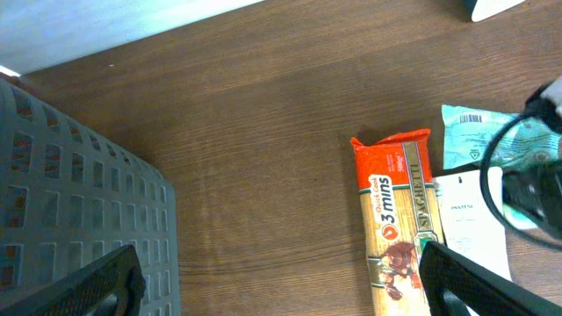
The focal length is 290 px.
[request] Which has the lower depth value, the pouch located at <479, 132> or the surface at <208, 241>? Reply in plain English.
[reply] In the depth comparison of the pouch located at <479, 132> and the surface at <208, 241>, the closer one is the pouch located at <479, 132>.
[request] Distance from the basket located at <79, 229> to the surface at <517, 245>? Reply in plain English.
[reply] distance from the surface at <517, 245> to the basket located at <79, 229> is roughly 43.4cm
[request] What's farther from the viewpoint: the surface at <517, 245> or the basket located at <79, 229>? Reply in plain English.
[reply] Comparing the basket located at <79, 229> and the surface at <517, 245>, the more distant object is the surface at <517, 245>.
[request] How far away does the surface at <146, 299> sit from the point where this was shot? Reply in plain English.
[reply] The camera sees the surface at <146, 299> at a depth of 28.7cm.
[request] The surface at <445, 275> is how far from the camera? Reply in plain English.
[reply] The image puts the surface at <445, 275> at a depth of 8.2cm.
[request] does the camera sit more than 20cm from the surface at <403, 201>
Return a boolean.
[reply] True
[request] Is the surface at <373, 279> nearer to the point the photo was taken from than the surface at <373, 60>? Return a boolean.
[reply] True
